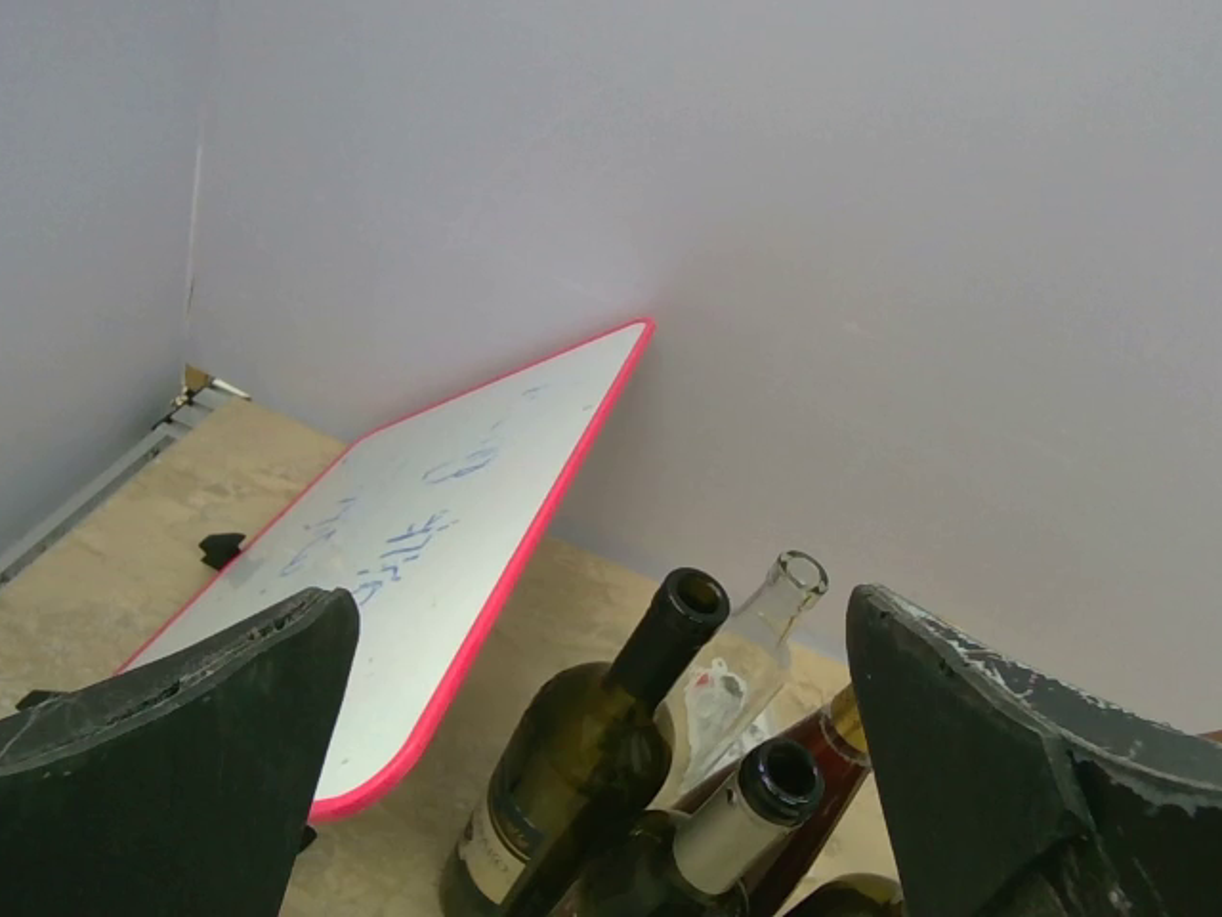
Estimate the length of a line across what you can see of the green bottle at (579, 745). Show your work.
Physical size ≈ 6.9 cm
Edges: (524, 717), (657, 787)
Size in the image = √((657 − 524)² + (787 − 717)²) = 150 px
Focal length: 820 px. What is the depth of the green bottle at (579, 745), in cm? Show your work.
Depth = focal length × physical size / size in the image = 820 × 6.9 / 150 = 37.7 cm
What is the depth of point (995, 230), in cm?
52.0
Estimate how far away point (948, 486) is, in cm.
63.4
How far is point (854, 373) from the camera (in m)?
0.596
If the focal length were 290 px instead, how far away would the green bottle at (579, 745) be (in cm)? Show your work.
Depth = focal length × physical size / size in the image = 290 × 6.9 / 150 = 13.3 cm
